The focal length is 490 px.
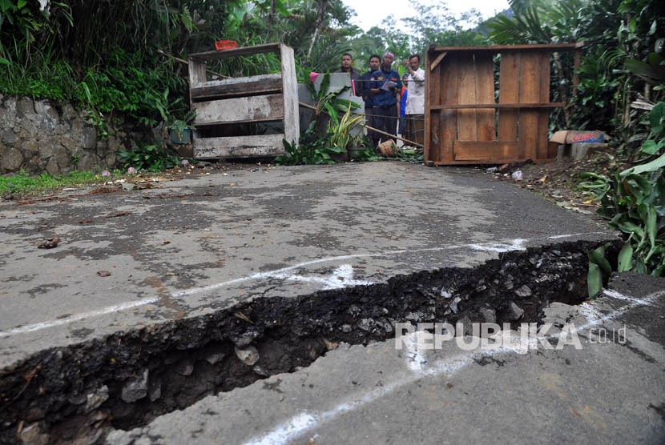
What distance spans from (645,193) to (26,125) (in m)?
5.78

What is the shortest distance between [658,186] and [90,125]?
19.1ft

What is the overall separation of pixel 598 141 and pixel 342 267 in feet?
13.8

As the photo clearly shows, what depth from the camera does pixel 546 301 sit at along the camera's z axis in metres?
2.10

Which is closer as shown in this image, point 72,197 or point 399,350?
point 399,350

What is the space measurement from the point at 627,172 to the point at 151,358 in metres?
2.81

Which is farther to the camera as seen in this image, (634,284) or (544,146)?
(544,146)

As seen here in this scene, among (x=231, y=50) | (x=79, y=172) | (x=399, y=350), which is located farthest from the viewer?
(x=231, y=50)

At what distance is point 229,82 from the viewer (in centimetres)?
694

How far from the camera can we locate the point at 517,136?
588 cm

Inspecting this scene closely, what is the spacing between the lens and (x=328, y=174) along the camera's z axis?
5.41 metres

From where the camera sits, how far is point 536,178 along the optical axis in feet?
16.3

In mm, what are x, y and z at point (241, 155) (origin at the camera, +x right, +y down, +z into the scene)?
(-1291, -950, 6973)

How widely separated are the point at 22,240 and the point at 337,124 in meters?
5.61

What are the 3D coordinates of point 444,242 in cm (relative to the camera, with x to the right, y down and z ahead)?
(54, 10, 238)

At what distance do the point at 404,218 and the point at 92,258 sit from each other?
5.60 ft

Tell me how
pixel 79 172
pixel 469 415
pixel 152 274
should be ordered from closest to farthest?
pixel 469 415 < pixel 152 274 < pixel 79 172

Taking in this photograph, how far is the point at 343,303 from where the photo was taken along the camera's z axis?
5.58ft

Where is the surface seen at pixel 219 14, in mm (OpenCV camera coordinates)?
(-1735, -3204, 7566)

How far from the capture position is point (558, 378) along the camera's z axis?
1.39m

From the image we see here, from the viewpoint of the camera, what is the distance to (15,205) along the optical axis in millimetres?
3553

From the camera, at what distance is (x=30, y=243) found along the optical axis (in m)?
2.34

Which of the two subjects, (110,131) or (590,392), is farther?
(110,131)
